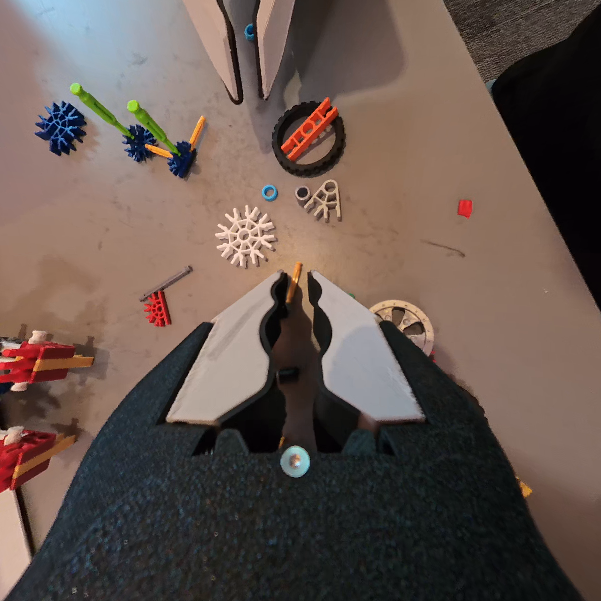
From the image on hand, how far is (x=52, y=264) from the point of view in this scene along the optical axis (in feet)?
0.598

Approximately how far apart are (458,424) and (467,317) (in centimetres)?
9.5

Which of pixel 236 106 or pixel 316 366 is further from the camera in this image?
pixel 236 106

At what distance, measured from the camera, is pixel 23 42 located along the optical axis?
0.202 m

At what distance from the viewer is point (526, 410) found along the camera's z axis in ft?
0.427

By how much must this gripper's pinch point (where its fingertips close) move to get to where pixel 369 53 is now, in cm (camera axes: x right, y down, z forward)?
(4.3, -13.9, 0.6)

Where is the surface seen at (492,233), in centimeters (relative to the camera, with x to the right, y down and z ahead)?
(10.6, -3.7, 14.0)

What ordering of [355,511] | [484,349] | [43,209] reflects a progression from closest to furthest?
[355,511] → [484,349] → [43,209]

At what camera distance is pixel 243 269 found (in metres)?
0.160

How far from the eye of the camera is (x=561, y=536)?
0.123 metres

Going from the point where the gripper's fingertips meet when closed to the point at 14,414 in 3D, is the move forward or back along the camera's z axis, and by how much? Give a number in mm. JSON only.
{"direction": "forward", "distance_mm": 26}

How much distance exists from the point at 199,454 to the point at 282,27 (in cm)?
16.9

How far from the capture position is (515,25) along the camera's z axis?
0.846 metres

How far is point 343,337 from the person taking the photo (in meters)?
0.088

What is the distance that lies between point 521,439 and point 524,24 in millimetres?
1376

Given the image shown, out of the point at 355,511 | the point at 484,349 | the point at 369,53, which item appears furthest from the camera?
the point at 369,53

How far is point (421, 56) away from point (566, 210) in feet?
0.447

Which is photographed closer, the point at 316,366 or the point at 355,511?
the point at 355,511

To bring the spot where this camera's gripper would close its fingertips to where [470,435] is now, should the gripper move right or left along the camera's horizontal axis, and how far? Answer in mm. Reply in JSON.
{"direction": "right", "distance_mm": 40}

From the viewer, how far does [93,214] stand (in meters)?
0.180

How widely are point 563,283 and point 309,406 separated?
0.496 feet

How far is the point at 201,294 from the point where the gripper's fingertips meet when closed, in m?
0.067

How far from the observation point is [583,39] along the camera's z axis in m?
0.167

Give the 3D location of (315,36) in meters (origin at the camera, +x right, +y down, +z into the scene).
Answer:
(0.010, -0.172, 0.164)

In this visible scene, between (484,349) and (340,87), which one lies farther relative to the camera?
(340,87)

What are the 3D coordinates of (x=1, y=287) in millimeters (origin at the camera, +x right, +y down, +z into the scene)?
(-222, -9, 188)

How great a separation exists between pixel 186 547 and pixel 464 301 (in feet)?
0.498
